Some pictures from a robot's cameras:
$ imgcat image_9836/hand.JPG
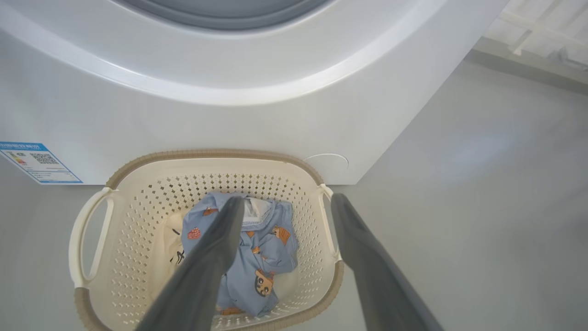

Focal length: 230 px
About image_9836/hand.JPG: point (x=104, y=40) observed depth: 20.9 cm
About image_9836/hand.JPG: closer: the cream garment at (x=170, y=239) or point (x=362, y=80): Point (x=362, y=80)
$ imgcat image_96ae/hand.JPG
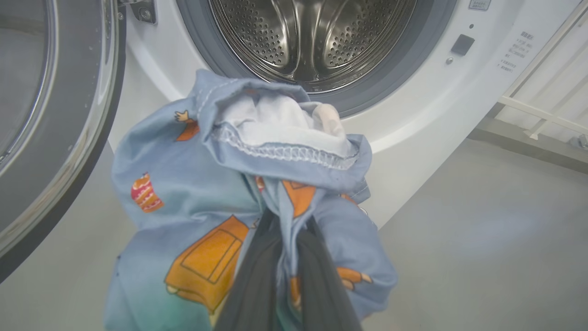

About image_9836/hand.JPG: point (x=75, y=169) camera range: 32.8 cm
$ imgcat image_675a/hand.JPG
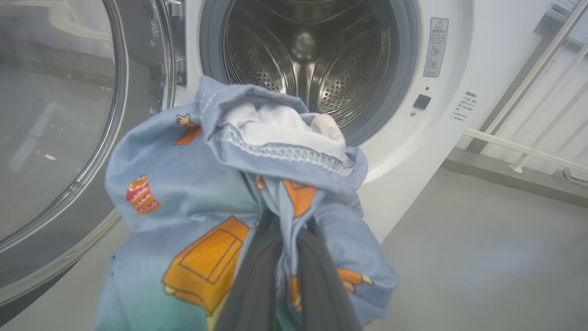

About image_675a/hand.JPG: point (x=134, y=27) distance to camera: 23.5 cm
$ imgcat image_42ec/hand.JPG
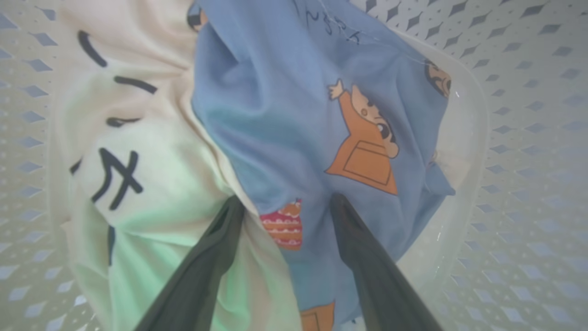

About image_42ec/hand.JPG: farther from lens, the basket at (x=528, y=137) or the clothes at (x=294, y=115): The basket
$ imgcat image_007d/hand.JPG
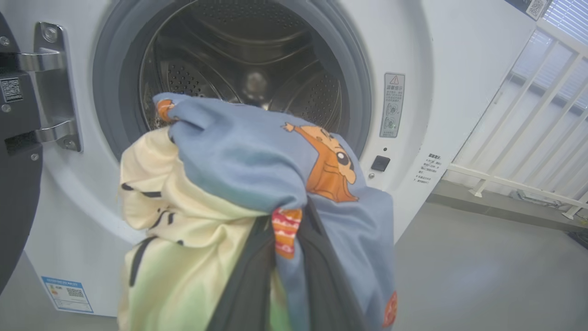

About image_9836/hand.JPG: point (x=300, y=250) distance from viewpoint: 39.0 cm
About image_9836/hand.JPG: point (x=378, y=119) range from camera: 33.8 cm
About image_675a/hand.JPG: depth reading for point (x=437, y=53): 33.6 cm
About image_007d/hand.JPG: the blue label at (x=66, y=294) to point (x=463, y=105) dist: 67.9 cm
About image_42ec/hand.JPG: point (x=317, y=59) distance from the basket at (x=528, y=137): 12.2 cm
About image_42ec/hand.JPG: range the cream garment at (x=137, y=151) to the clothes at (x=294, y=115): 5.8 cm
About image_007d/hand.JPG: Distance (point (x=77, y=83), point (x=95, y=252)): 24.8 cm
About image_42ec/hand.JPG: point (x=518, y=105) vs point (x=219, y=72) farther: Point (x=518, y=105)
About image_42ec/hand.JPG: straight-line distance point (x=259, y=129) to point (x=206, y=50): 3.1 cm
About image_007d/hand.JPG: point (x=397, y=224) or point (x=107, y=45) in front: Point (x=107, y=45)
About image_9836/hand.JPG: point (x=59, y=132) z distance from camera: 26.7 cm
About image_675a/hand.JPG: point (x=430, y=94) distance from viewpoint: 37.1 cm
